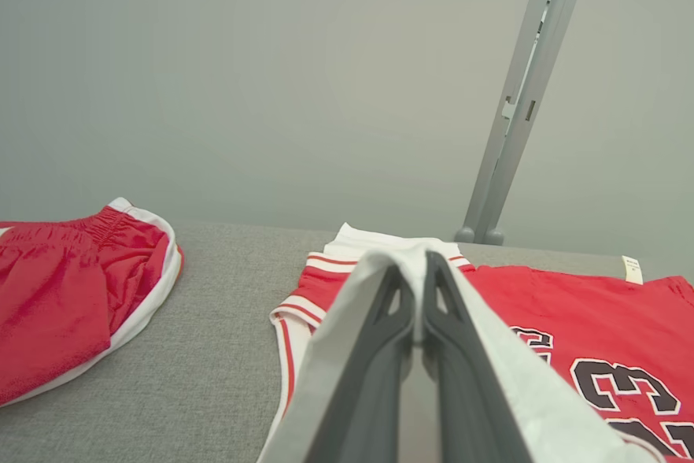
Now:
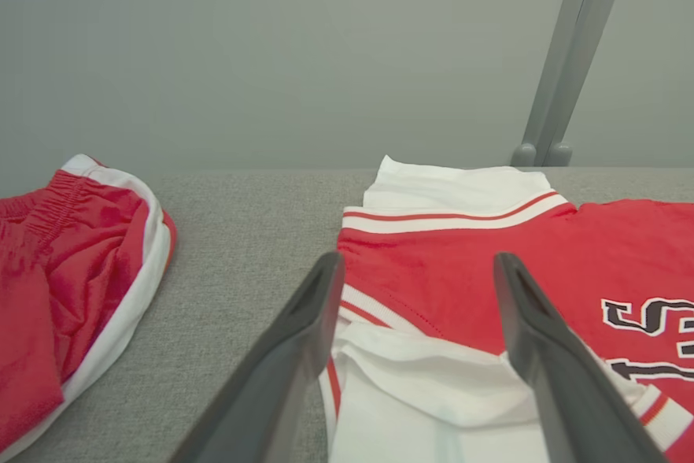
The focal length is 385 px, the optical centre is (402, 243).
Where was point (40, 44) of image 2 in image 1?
[71, 109]
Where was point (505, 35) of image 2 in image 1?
[448, 144]
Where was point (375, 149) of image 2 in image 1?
[340, 221]
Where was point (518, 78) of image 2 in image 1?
[459, 176]
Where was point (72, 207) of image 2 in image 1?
[112, 232]
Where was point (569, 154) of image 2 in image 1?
[501, 239]
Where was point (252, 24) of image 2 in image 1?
[251, 116]
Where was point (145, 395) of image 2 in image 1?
[157, 356]
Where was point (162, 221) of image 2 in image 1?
[176, 249]
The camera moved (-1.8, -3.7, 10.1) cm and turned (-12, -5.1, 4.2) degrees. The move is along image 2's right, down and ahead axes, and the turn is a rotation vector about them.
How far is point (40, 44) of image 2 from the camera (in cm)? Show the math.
Match in image 1: (71, 109)
Lens distortion: too large to triangulate
Estimated depth ≈ 45.5 cm
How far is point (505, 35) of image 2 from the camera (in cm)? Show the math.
Match in image 1: (448, 144)
Lens distortion: small
Corrected for the turn = (448, 144) rotated by (12, 5.1, -4.2) degrees = (477, 45)
Parallax in x = 477 - 505 = -28 px
Pixels from centre = 477 - 402 = 75 px
Depth = (focal length * move right - pixels from centre * move ahead) / parallax = (385 * (-1.8) - 75 * 10.1) / (-28) = (-693 - 757.5) / (-28) = -1450.5 / (-28) = 51.8 cm
